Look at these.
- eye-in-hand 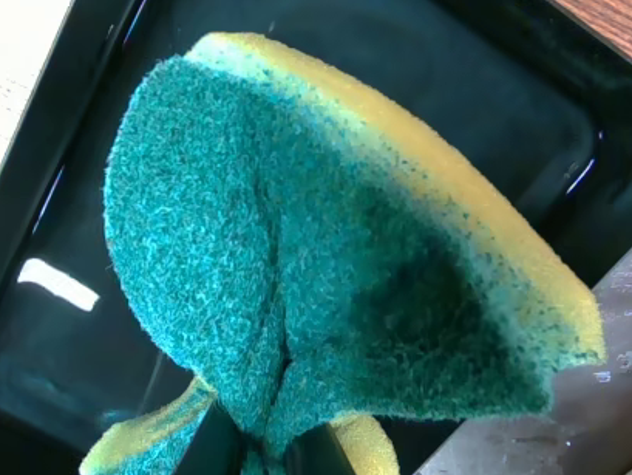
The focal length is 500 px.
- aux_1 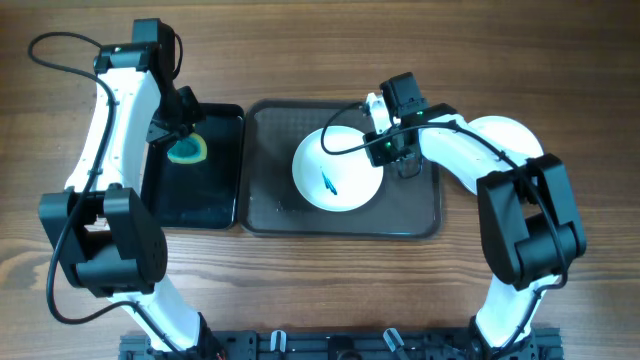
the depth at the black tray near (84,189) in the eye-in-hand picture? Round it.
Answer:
roughly 8 inches
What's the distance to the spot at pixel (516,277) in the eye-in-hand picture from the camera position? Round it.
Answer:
roughly 3 inches
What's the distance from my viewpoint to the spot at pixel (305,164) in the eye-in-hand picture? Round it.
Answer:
roughly 3 inches
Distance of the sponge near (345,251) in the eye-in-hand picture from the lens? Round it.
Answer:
roughly 3 inches
